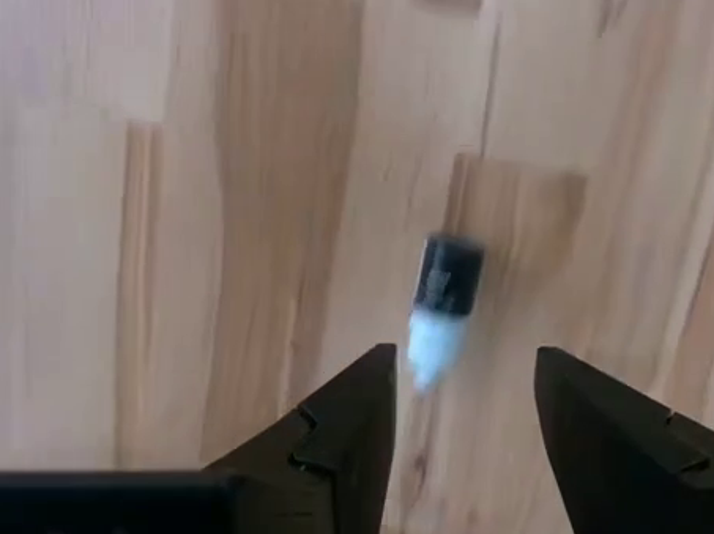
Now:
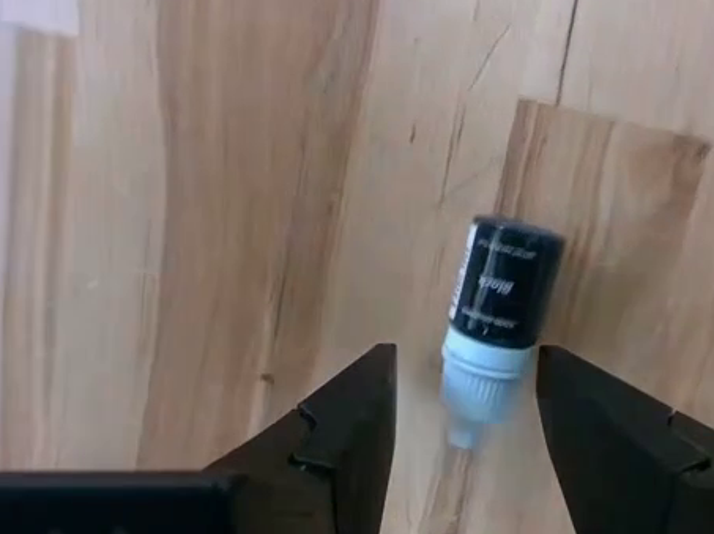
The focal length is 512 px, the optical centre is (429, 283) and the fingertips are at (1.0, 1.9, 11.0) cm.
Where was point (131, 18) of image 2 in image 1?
[197, 106]
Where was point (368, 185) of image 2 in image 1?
[356, 214]
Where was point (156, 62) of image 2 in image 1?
[215, 138]
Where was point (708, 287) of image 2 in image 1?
[595, 272]
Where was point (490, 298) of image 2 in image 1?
[440, 286]
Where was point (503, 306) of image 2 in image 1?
[450, 291]
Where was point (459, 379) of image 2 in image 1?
[422, 341]
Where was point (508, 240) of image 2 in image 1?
[450, 252]
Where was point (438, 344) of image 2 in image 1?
[411, 317]
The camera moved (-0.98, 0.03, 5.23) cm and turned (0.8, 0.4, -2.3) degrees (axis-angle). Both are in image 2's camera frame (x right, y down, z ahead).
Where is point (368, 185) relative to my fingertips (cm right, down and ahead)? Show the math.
In image 1: (356, 214)
Lens distortion: small
With the camera's turn undone = (356, 214) rotated by (-0.8, -0.4, 2.3) degrees = (355, 218)
Disparity in y = 218 - 185 = 33 px
Pixels from centre = 218 - 283 = -65 px
Depth = (focal length · move down - pixels from centre · move ahead) / disparity = (512 · 0.03 - (-65) · 5.23) / 33 = (15.36 - (-339.95)) / 33 = 355.31 / 33 = 10.8 cm
Right of the camera = (x - centre x) · depth / focal length = (368 - 429) · 10.8 / 512 = -1.3 cm
Down from the camera = (y - centre y) · depth / focal length = (185 - 283) · 10.8 / 512 = -2.1 cm
Offset = (right, down, depth) - fingertips = (-1.3, -2.1, 10.8) - (1.0, 1.9, 11.0) = (-2.3, -4.0, -0.2) cm
Between the fingers? no
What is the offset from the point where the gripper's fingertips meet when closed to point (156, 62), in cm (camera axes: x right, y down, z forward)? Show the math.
In image 1: (215, 138)
Lens distortion: small
With the camera's turn undone = (215, 138) rotated by (-0.8, -0.4, 2.3) degrees = (217, 137)
Disparity in y = 137 - 62 = 75 px
Pixels from centre = 137 - 283 = -146 px
Depth = (focal length · move down - pixels from centre · move ahead) / disparity = (512 · 0.03 - (-146) · 5.23) / 75 = (15.36 - (-763.58)) / 75 = 778.94 / 75 = 10.4 cm
Right of the camera = (x - centre x) · depth / focal length = (156 - 429) · 10.4 / 512 = -5.5 cm
Down from the camera = (y - centre y) · depth / focal length = (62 - 283) · 10.4 / 512 = -4.5 cm
Offset = (right, down, depth) - fingertips = (-5.5, -4.5, 10.4) - (1.0, 1.9, 11.0) = (-6.5, -6.4, -0.6) cm
Between the fingers? no
